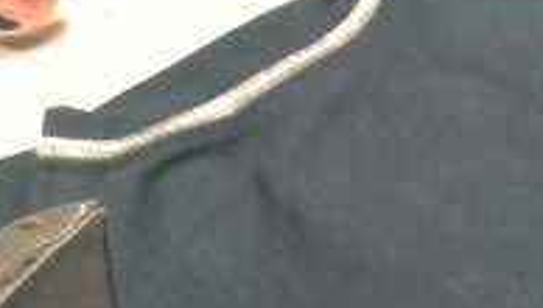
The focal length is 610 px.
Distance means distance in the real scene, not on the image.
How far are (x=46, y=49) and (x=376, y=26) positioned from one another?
0.16 m

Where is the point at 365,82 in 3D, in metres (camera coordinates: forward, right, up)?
(0.239, 0.037, 0.028)

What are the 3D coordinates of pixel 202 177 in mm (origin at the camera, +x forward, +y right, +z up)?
(204, -21, -8)

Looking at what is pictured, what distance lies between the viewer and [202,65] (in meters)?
0.27

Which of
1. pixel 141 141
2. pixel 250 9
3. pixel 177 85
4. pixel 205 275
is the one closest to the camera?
pixel 205 275

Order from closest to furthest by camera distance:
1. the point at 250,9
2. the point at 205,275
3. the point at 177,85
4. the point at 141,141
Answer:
the point at 205,275, the point at 141,141, the point at 177,85, the point at 250,9

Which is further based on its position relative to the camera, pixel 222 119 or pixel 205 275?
pixel 222 119

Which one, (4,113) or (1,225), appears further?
(4,113)

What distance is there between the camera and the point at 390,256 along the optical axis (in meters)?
0.17

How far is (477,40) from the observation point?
0.841ft

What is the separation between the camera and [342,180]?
0.20m

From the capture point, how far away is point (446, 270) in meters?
0.17

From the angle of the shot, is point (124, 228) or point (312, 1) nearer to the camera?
point (124, 228)

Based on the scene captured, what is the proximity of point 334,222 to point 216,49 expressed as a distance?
0.12 meters

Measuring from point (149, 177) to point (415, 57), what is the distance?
0.392ft

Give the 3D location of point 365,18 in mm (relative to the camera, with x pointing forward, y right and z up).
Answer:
(276, 43, 61)

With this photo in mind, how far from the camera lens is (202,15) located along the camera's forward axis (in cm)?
31.8

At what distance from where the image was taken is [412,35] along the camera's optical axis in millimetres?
264

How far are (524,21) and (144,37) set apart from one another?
17.8 centimetres

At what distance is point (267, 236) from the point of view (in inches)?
7.21

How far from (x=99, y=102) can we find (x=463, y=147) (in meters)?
0.15

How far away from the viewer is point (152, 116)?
0.749 feet

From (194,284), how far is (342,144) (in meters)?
0.07
